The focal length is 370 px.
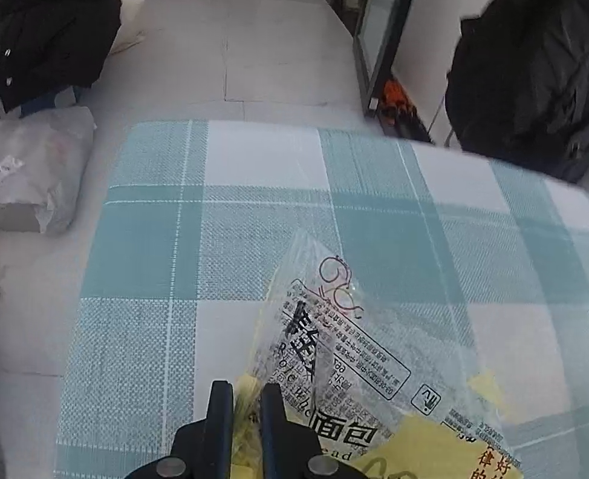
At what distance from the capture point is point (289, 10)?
1605 mm

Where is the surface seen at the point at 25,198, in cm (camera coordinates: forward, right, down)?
(55.3, -48.4, -9.8)

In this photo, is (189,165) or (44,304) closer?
(189,165)

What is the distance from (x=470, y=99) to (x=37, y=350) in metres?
0.84

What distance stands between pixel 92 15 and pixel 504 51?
85.7 cm

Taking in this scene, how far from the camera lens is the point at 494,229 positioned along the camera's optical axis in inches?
9.25

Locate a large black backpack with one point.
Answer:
(559, 60)

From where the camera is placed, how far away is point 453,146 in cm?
82.2

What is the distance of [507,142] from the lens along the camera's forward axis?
44.7 cm

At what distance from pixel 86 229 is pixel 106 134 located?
1.050ft

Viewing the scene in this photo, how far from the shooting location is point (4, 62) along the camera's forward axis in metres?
0.55

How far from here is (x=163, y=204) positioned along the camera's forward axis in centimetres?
19.7

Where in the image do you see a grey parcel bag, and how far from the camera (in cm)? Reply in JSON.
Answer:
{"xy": [20, 181], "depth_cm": 56.4}

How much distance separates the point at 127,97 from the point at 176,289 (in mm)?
1005

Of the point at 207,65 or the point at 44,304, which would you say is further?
the point at 207,65

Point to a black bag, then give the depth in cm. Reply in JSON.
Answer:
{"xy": [39, 30], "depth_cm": 58.1}

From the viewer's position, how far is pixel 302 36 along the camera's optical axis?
1.39m

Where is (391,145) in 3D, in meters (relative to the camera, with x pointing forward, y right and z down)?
(0.261, 0.071, -0.069)

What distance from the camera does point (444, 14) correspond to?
754 millimetres

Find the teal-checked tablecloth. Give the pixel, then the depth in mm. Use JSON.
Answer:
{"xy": [244, 206], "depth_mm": 204}

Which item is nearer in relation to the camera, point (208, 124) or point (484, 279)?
point (484, 279)
